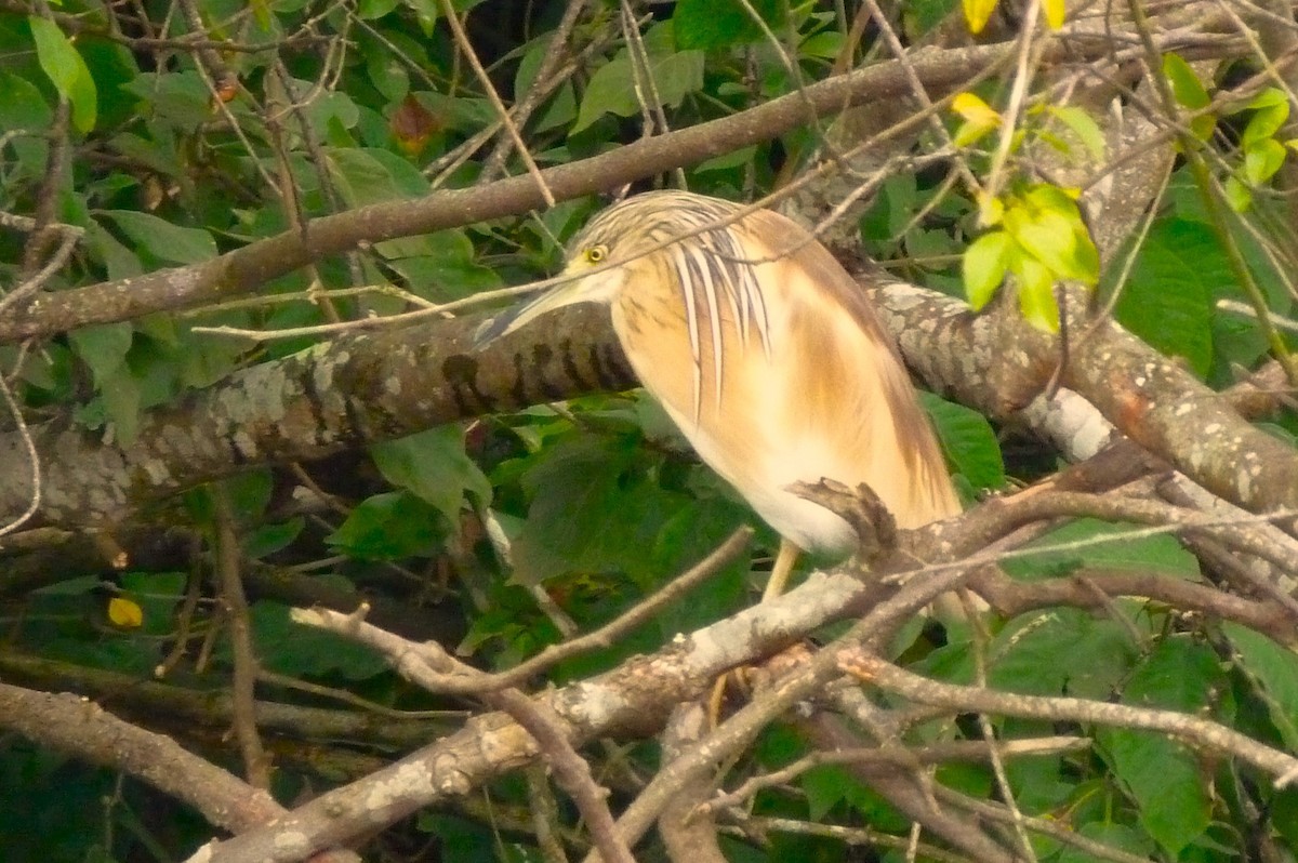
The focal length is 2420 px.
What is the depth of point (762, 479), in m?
1.375
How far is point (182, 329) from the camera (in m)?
1.400
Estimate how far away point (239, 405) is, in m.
1.474
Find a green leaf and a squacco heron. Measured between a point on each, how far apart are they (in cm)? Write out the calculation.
Green leaf: pixel (1161, 755), depth ≈ 126.5 cm
Squacco heron: pixel (758, 359), depth ≈ 141.6 cm
Gap across the image ≈ 29.3 cm
Depth gap = 141.6 - 126.5 = 15.1 cm
Straight-line distance = sqrt(gap across the image^2 + depth gap^2) = sqrt(29.3^2 + 15.1^2) = 33.0 cm
